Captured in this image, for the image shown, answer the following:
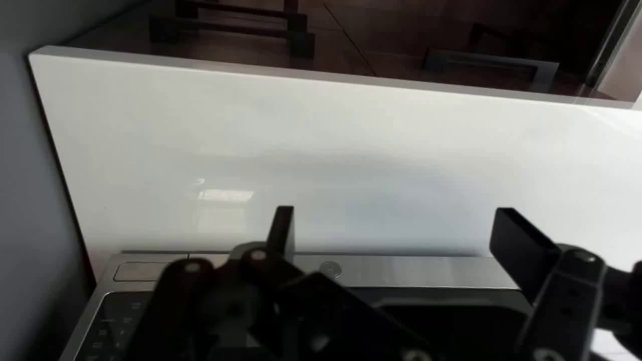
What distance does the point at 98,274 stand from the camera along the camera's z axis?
53.8 centimetres

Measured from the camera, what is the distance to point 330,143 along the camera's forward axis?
0.455m

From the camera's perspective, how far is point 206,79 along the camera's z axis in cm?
39.6

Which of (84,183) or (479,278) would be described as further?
(479,278)

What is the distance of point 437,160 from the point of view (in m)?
0.481

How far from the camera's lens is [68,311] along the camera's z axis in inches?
19.92

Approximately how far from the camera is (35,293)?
431 mm

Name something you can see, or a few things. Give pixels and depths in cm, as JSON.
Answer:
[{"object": "button", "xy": [141, 271], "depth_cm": 48.5}]

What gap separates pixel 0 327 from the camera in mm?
382

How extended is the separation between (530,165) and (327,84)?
0.303 m

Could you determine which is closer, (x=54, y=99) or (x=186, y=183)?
(x=54, y=99)

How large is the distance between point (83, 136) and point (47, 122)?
43 mm

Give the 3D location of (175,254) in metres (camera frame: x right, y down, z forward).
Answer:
(-0.207, 0.102, 0.515)

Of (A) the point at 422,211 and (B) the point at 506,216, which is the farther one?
(A) the point at 422,211

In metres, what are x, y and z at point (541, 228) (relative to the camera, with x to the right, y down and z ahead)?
(0.333, 0.072, 0.563)

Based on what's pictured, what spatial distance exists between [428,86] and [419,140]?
0.218 ft

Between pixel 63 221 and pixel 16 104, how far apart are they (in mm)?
167

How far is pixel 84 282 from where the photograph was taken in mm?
540
